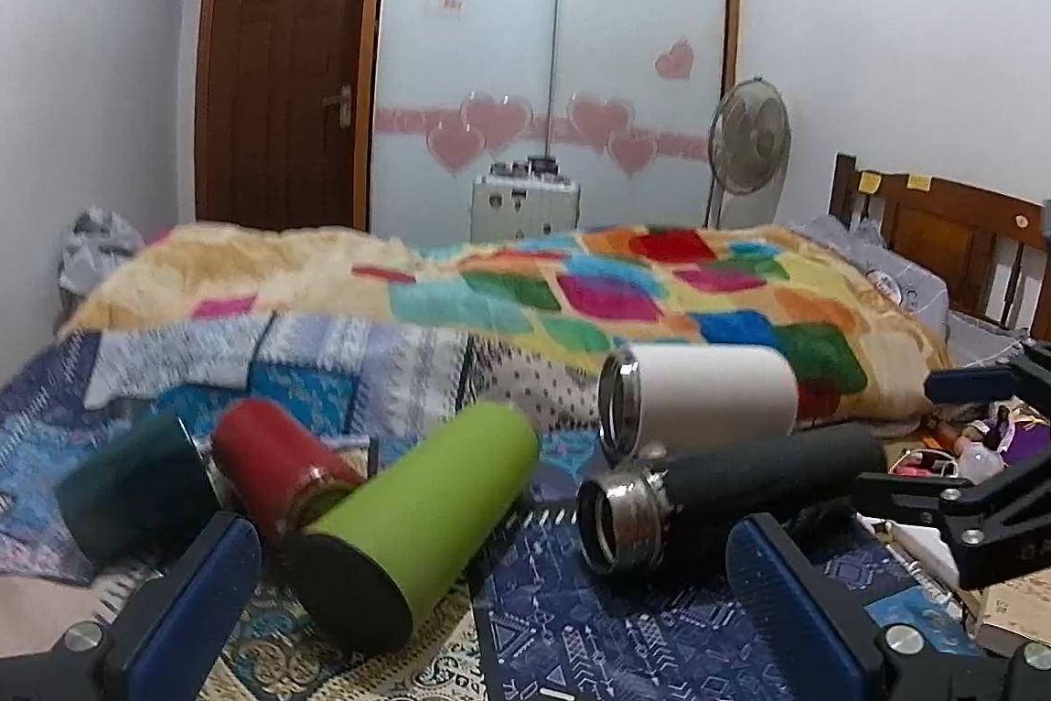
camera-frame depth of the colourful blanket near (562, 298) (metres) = 0.84
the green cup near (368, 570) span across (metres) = 0.06
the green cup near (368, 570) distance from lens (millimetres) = 201
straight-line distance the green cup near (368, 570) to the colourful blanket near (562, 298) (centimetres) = 67
